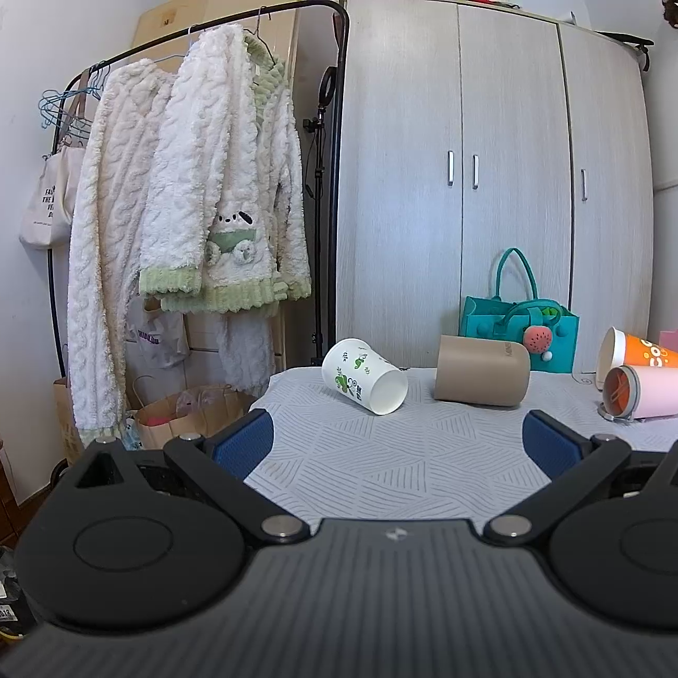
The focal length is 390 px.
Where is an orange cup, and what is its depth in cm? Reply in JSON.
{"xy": [619, 349], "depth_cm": 45.7}
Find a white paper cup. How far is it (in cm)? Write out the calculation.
Position in the image: (355, 370)
Edges: (327, 353), (404, 397)
Size in pixels = √((404 − 327)² + (397 − 353)²) = 89 px
Real size ≈ 9.9 cm
Depth = focal length × real size ÷ size in pixels = 390 × 9.9 ÷ 89 = 43.4 cm
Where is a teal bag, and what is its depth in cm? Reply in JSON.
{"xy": [486, 318], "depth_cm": 89.6}
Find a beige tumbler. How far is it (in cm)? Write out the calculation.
Position in the image: (477, 370)
Edges: (437, 367), (529, 376)
Size in pixels = √((529 − 437)² + (376 − 367)²) = 92 px
Real size ≈ 10.3 cm
Depth = focal length × real size ÷ size in pixels = 390 × 10.3 ÷ 92 = 43.7 cm
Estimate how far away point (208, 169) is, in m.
0.613
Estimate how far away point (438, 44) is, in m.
0.952
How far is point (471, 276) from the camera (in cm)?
107.9
